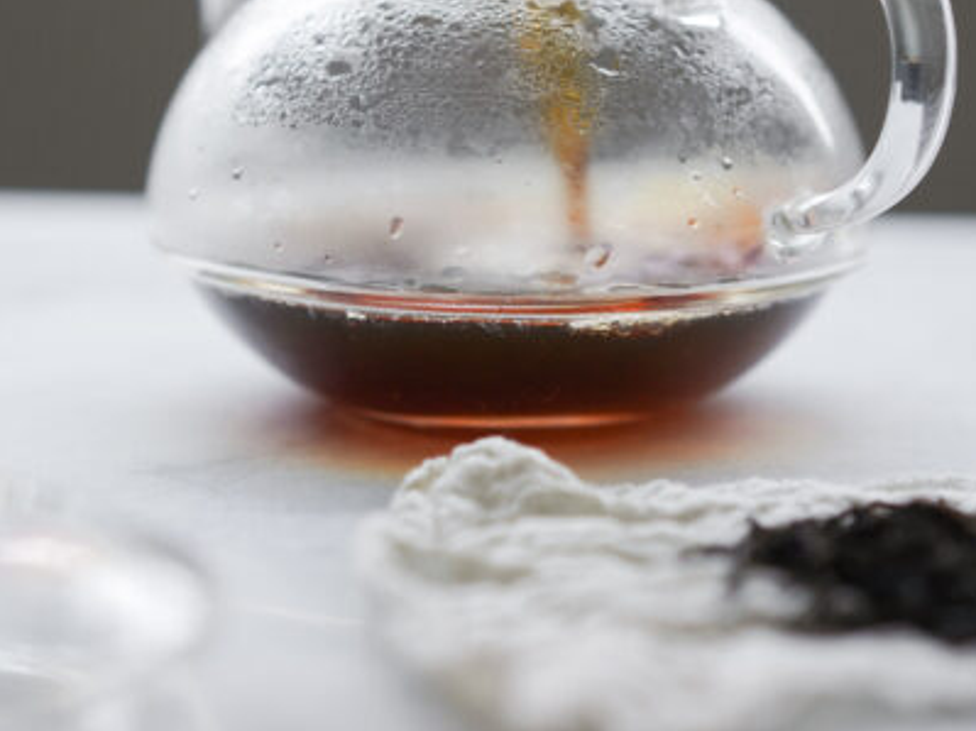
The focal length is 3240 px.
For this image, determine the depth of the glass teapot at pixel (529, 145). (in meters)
~0.656 m
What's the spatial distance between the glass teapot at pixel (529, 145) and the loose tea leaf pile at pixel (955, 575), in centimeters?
~14.8 cm
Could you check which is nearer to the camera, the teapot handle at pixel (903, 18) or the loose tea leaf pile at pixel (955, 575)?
the loose tea leaf pile
